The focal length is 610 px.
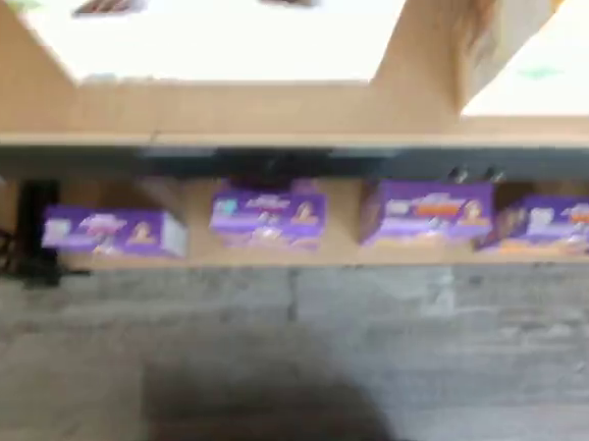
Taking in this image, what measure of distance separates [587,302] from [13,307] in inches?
37.17

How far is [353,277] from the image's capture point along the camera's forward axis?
102.0 centimetres

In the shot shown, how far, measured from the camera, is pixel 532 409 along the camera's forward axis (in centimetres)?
99.2

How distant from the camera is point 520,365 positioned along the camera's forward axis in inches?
39.47

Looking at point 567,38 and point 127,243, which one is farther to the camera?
point 127,243

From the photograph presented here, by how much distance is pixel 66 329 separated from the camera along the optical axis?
3.287 ft

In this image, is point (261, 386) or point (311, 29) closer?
point (311, 29)

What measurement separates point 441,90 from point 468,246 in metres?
0.701

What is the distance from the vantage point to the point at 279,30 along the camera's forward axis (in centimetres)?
24.6

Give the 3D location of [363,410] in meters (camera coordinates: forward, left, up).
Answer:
(0.987, -0.111, -0.308)

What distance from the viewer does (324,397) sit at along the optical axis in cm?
98.9

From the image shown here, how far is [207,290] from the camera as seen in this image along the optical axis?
1014 mm

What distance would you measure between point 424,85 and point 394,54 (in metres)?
0.021

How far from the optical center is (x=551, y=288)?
1024 millimetres

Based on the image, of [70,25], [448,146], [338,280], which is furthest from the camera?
[338,280]

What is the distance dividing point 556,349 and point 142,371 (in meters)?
0.679

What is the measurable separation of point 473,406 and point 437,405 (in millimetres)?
58

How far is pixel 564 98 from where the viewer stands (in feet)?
0.918

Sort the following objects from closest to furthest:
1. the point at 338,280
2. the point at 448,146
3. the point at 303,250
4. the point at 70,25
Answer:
1. the point at 70,25
2. the point at 448,146
3. the point at 303,250
4. the point at 338,280

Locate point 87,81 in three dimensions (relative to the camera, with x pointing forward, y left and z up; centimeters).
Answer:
(29.9, 9.9, 6.6)

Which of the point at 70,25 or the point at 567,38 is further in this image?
the point at 70,25

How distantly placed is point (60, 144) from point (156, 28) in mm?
91

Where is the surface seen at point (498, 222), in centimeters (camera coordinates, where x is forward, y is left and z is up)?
(86.6, -28.8, -0.3)
